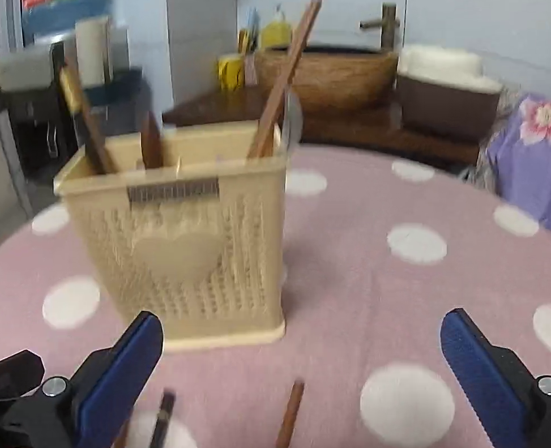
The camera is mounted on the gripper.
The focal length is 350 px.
Input: How much distance separates the camera from the spot at pixel [427, 417]?
Output: 20.2 centimetres.
Input: Can you tell how far the spot at pixel [344, 165] is from the camera?
Output: 54.9 centimetres.
Input: Tell me how far into the scene the spot at pixel [13, 304] sits, measured from the camera.
Output: 29.6 centimetres.
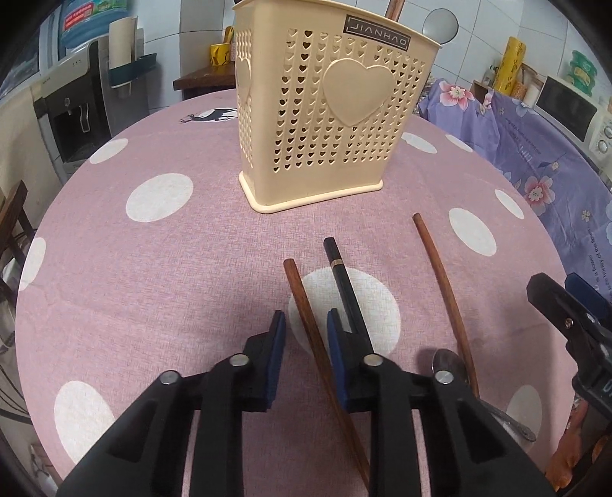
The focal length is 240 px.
Input: How much distance separates the camera from the spot at pixel [163, 108]?
Output: 64.1 centimetres.
Input: Can you tell how far the spot at pixel [448, 246] is from the camera?
Output: 18.6 centimetres.
Input: Tell me how far into the scene the spot at pixel [312, 437] sits, measured from the camera.
Output: 9.3 centimetres.
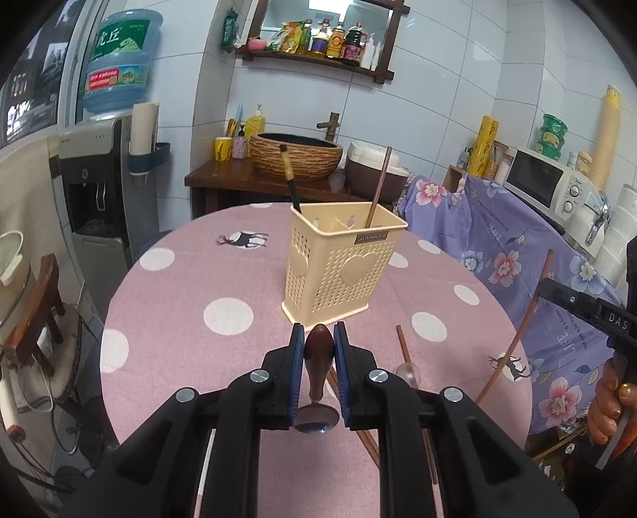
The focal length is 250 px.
Input: How much distance separates the camera from the spot at pixel [127, 139]?
Output: 50.2 centimetres.
Input: Can you tell how far the spot at pixel [332, 129] is from the camera?
Output: 103.9 centimetres.
Input: Tell me how far into the scene the spot at pixel [124, 262] sits, measured from the camera.
Output: 67.3 centimetres.
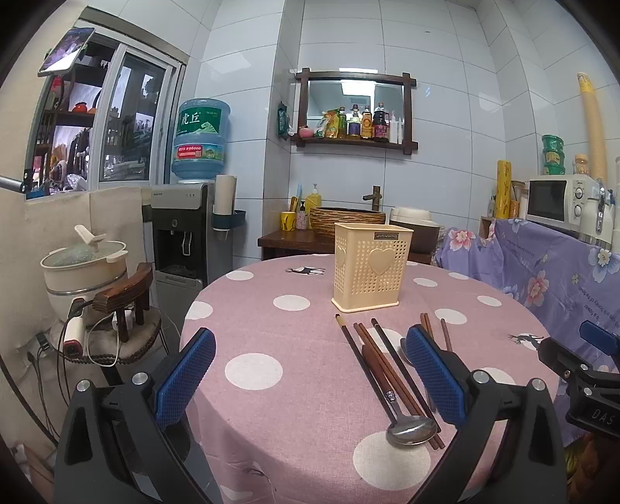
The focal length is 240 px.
Input: How much distance separates the camera from the spot at pixel [390, 404]?
Output: 21.1 centimetres.
Input: Can you tell how far the spot at pixel [240, 278] is from the camera?
Output: 56.5 centimetres.
Input: Tell me how far into the scene the spot at pixel [264, 344] sits, measured from the camera.
Output: 31.6 centimetres.
